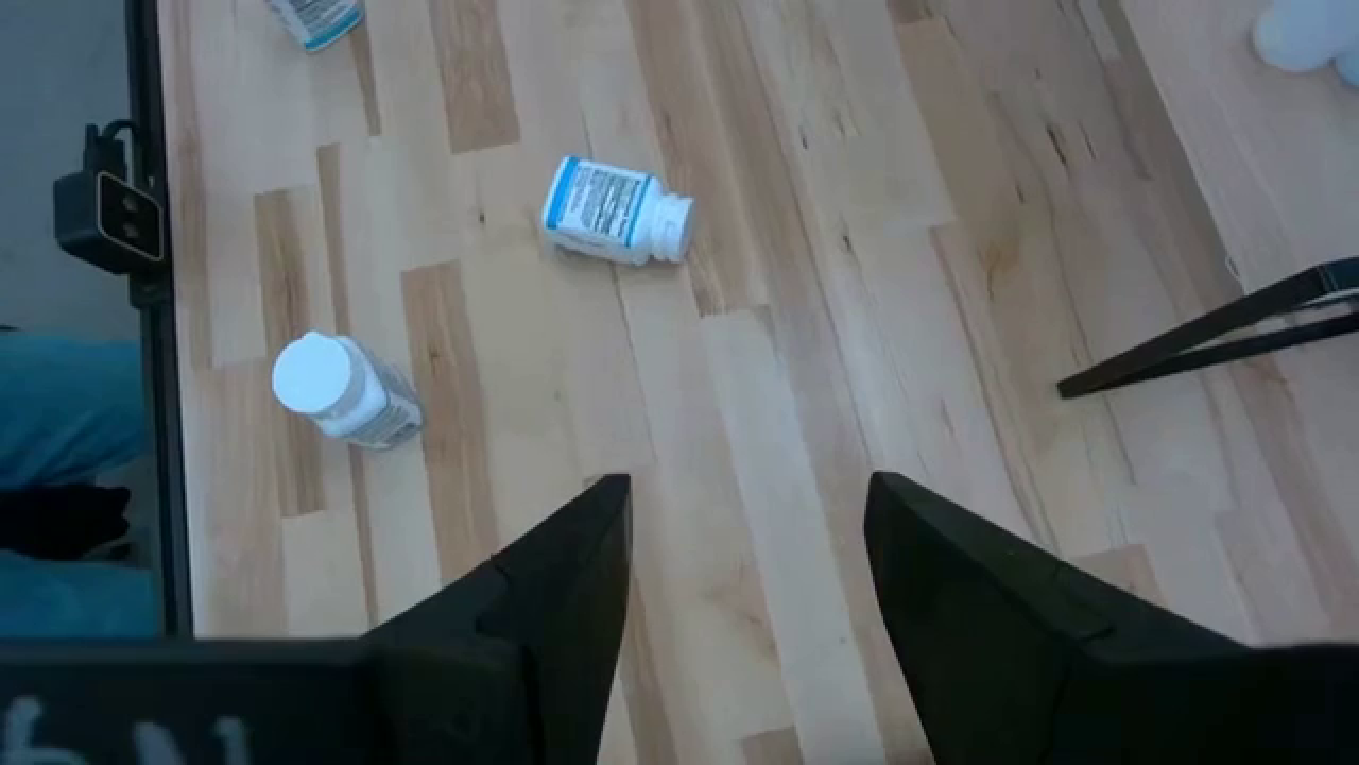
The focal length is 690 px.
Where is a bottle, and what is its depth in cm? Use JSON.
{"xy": [616, 219], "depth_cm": 39.7}
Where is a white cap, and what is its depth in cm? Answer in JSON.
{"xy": [313, 368], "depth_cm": 33.3}
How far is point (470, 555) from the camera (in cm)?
39.2
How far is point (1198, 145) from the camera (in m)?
0.284
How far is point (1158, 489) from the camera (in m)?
0.394
